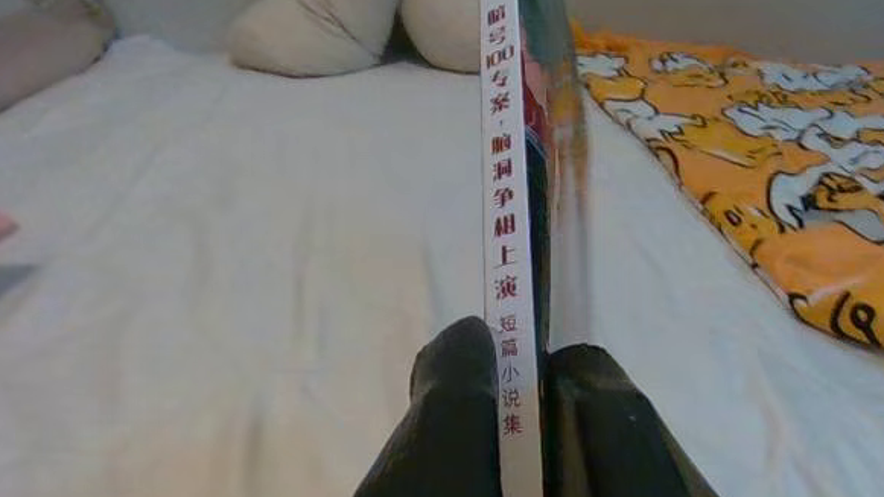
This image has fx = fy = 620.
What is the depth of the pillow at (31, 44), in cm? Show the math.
Real span ≈ 10.7 cm
Endpoints: (16, 14), (52, 84)
Span in pixels = √((52 - 16)² + (84 - 14)²) = 79 px
Distance from the camera = focal length · real span / span in pixels = 620 · 10.7 / 79 = 84.0 cm
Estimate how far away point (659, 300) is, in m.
0.458
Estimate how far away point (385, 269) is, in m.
0.474
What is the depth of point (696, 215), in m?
0.576
